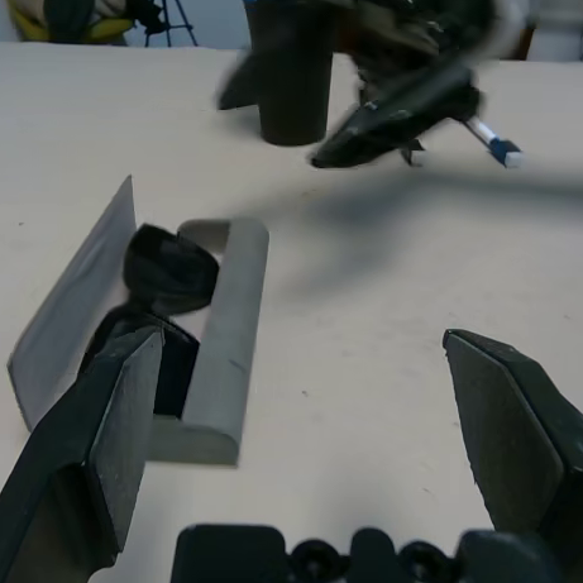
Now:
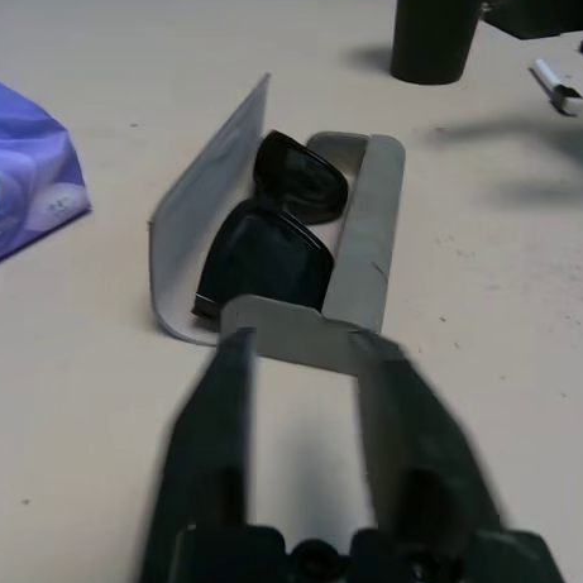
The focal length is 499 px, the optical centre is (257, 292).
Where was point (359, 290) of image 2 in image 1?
[216, 391]
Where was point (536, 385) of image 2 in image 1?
[382, 450]
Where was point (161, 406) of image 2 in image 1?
hidden
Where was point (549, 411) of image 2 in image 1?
[392, 475]
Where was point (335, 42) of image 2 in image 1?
[213, 108]
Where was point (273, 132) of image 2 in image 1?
[144, 226]
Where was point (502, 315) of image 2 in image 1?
[355, 384]
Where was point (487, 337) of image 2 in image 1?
[342, 408]
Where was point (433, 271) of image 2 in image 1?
[296, 347]
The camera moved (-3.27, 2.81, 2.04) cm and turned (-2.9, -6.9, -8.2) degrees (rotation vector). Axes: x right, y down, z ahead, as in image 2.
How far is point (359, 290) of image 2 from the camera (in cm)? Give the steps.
Match in image 1: (216, 391)
Lens distortion: small
Corrected for the turn = (216, 391) rotated by (2.9, 6.9, 8.2) degrees = (264, 362)
Shift in x = 264 − 359 = -95 px
Pixels from centre = 264 − 257 = 7 px
Depth = (focal length × move right − pixels from centre × move ahead) / shift = (499 × (-3.27) − 7 × 2.04) / (-95) = (-1631.73 − 14.28) / (-95) = -1646.01 / (-95) = 17.3 cm
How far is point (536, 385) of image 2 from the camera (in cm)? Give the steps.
Match in image 1: (382, 450)
Lens distortion: small
Corrected for the turn = (382, 450) rotated by (2.9, 6.9, 8.2) degrees = (422, 448)
Shift in x = 422 − 536 = -114 px
Pixels from centre = 422 − 257 = 165 px
Depth = (focal length × move right − pixels from centre × move ahead) / shift = (499 × (-3.27) − 165 × 2.04) / (-114) = (-1631.73 − 336.6) / (-114) = -1968.33 / (-114) = 17.3 cm
